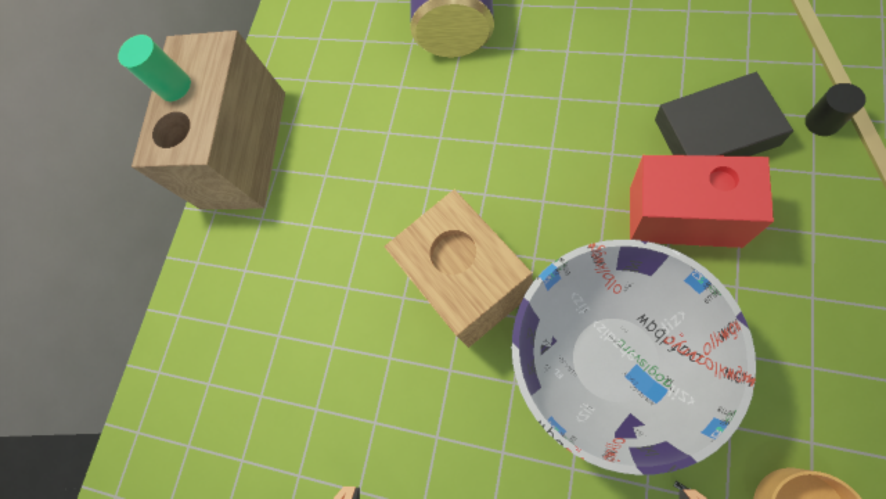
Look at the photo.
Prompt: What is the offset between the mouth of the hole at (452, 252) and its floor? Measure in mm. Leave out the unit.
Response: 10

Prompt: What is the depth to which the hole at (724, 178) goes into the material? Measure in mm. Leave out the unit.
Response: 7

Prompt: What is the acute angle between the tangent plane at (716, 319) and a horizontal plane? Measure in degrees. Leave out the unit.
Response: 66

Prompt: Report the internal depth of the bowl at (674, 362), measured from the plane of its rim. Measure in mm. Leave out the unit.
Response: 53

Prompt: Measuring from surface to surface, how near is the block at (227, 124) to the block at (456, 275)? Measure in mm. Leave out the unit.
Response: 134

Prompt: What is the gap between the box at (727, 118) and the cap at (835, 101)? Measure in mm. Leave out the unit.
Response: 22

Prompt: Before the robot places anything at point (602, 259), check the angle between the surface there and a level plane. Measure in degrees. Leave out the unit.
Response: 69

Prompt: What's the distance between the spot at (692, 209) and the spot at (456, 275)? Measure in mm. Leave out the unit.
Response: 149

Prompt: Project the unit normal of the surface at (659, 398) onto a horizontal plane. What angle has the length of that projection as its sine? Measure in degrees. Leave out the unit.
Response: 45

